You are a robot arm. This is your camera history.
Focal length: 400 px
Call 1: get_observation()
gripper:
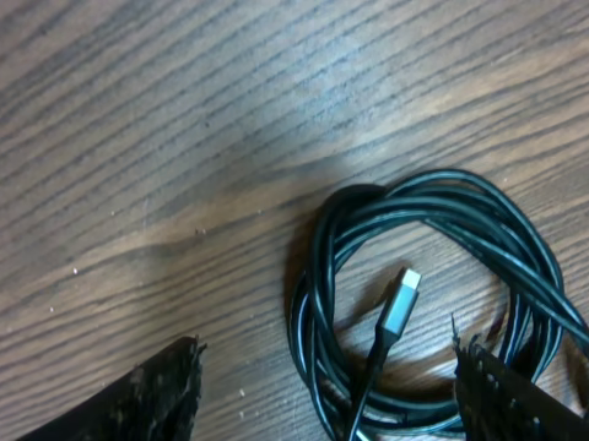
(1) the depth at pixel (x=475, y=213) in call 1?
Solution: It's about 15 centimetres away.
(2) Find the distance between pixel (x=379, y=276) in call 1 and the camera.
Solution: Depth: 17 centimetres.
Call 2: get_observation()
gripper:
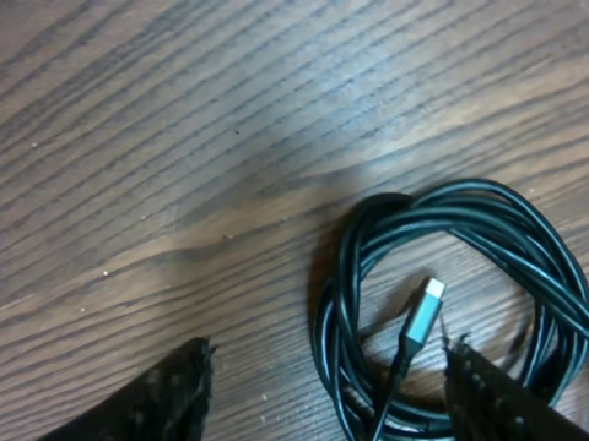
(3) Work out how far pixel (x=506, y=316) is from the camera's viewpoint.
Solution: About 17 centimetres from the camera.
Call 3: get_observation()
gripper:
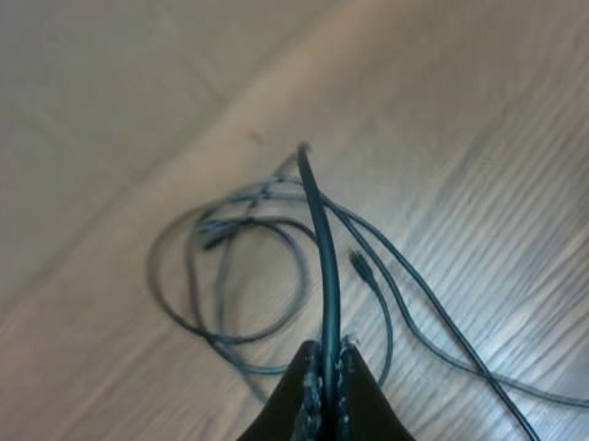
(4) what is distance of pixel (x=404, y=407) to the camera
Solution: Estimated at 29 centimetres.
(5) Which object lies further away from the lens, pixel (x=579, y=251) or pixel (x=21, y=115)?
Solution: Pixel (x=21, y=115) lies farther out.
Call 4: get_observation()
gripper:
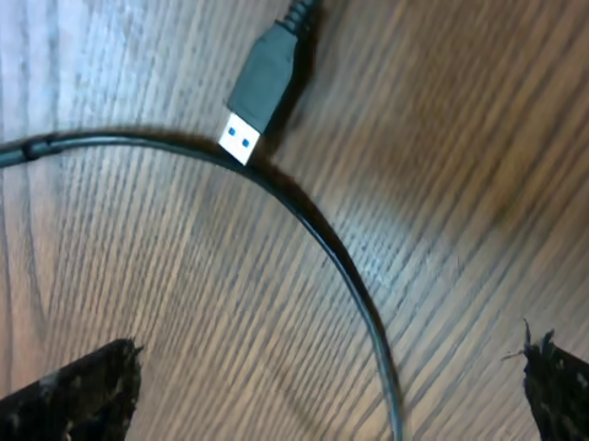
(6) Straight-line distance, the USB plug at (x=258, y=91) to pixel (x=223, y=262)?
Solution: Estimated: 6 centimetres.
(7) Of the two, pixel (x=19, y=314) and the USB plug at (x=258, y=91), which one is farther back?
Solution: Farther: pixel (x=19, y=314)
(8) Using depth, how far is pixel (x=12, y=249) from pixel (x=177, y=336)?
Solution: Roughly 7 centimetres.
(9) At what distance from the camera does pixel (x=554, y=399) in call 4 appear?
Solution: I'd estimate 8 centimetres.
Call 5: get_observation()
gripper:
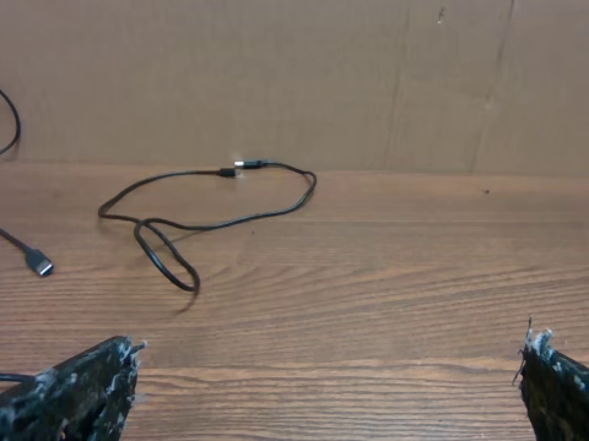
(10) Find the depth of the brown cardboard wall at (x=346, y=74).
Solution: I'd estimate 56 centimetres.
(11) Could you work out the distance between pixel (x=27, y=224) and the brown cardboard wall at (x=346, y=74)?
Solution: Somewhere around 43 centimetres.
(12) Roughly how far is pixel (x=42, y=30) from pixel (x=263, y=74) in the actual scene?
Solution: Roughly 28 centimetres.
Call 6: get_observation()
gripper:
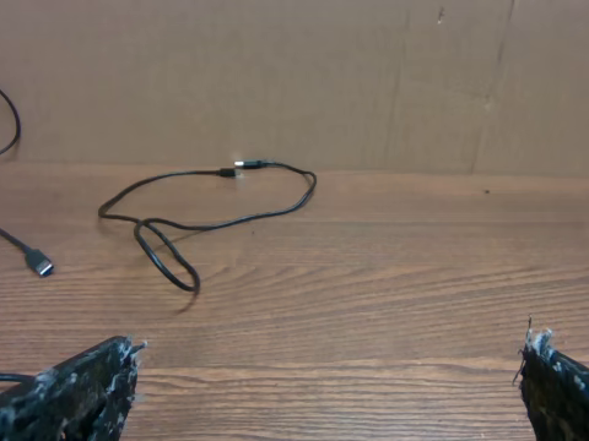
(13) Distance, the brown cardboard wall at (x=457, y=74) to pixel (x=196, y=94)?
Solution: About 37 centimetres apart.
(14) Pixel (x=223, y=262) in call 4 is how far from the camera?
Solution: It's roughly 15 centimetres from the lens.
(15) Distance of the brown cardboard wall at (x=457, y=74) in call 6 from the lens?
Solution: About 56 centimetres from the camera.
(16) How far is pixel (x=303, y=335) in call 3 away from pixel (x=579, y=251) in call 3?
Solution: roughly 24 centimetres
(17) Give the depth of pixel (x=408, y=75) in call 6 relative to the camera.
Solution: The camera is 56 centimetres from pixel (x=408, y=75) in call 6.
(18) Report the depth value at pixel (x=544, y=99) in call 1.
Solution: 16 centimetres from the camera.
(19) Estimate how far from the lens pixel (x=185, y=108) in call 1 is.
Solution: That's 16 centimetres.
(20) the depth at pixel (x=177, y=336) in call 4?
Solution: Looks like 17 centimetres.
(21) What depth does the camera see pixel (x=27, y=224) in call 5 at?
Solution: Approximately 47 centimetres.
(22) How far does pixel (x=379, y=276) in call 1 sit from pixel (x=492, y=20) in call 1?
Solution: Roughly 12 centimetres in a straight line.
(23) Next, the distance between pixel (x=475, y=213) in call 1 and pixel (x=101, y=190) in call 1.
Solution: ~15 centimetres
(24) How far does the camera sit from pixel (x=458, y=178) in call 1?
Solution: It's 16 centimetres away.
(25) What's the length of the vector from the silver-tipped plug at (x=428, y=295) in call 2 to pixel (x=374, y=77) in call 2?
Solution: roughly 9 centimetres
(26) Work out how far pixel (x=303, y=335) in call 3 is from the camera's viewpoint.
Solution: Roughly 34 centimetres.
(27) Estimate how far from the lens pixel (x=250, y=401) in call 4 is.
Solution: Maybe 17 centimetres.
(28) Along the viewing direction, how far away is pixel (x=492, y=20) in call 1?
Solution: Maybe 16 centimetres.
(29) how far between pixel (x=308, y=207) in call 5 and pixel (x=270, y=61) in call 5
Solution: Around 21 centimetres.
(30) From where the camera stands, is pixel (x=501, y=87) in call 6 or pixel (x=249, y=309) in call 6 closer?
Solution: That would be pixel (x=249, y=309) in call 6.
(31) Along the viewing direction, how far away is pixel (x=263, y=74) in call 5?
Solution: Close to 56 centimetres.
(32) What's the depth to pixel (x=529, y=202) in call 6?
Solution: Pixel (x=529, y=202) in call 6 sits about 54 centimetres away.
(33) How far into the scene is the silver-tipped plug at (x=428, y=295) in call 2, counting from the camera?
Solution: The depth is 16 centimetres.
